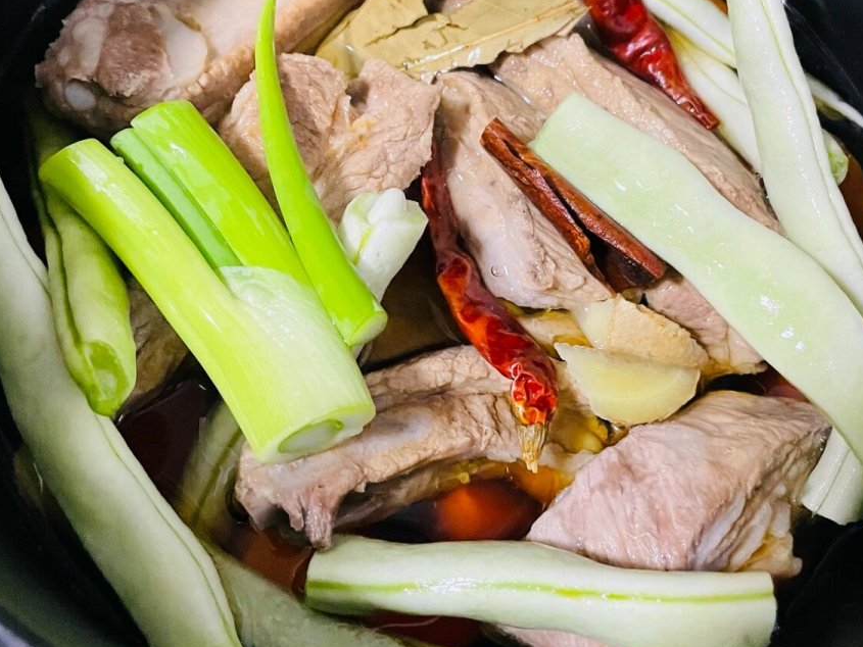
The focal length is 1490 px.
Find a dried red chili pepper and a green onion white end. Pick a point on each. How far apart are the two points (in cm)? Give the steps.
Dried red chili pepper: at (490, 319), depth ≈ 27.4 cm
Green onion white end: at (227, 314), depth ≈ 24.7 cm
Offset in the image plane ≈ 4.5 cm
Depth offset = 27.4 − 24.7 = 2.7 cm
Total distance = √(offset in the image plane² + depth offset²) = √(4.5² + 2.7²) = 5.2 cm
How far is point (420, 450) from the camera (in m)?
0.264
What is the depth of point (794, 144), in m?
0.289
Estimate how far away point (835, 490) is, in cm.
26.8
